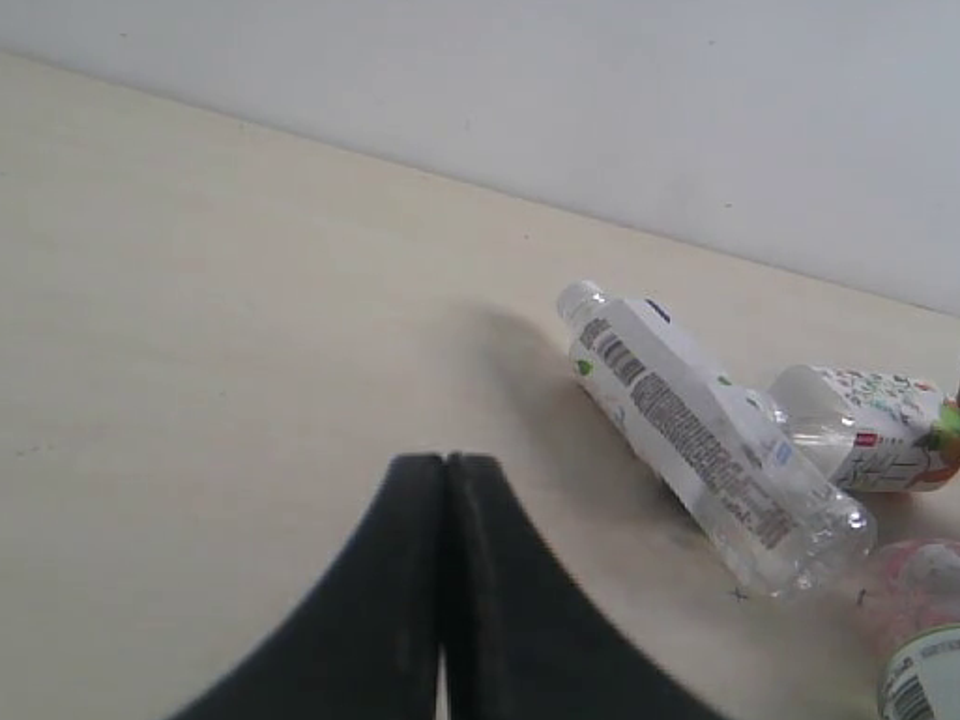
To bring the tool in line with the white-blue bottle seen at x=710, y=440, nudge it right.
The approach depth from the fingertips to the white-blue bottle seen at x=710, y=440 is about 28.3 cm.
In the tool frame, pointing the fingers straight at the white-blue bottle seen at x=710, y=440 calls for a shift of 12.5 cm right and 15.5 cm down.
